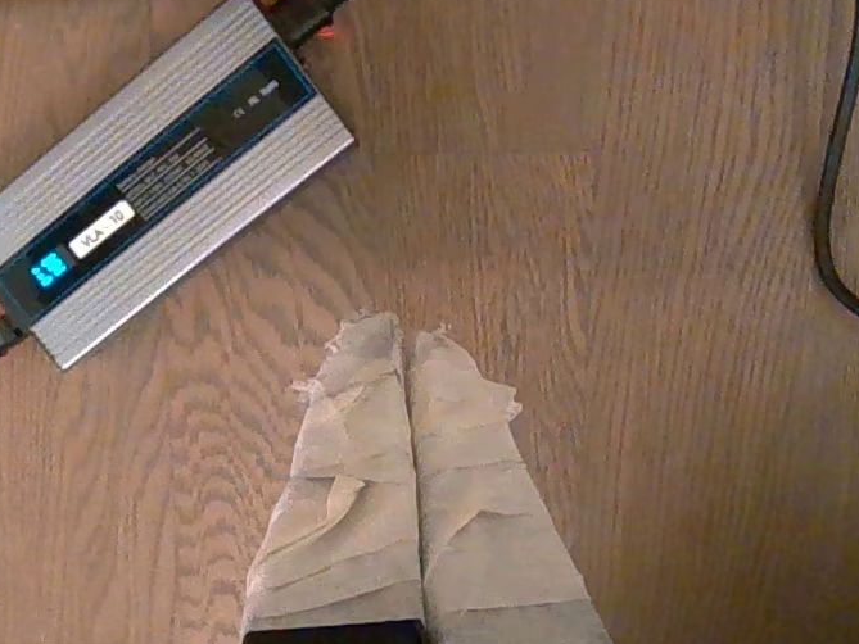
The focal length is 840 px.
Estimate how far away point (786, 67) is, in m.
0.48
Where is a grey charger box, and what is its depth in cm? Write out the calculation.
Location: (218, 131)
Edge pixels: (1, 300), (299, 64)
Size in the image = sqrt((299 - 1)**2 + (300 - 64)**2) = 380 px
True size ~ 20.8 cm
Depth = focal length * true size / size in the image = 840 * 20.8 / 380 = 46.0 cm
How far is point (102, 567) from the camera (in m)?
0.55
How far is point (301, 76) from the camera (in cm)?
44.2
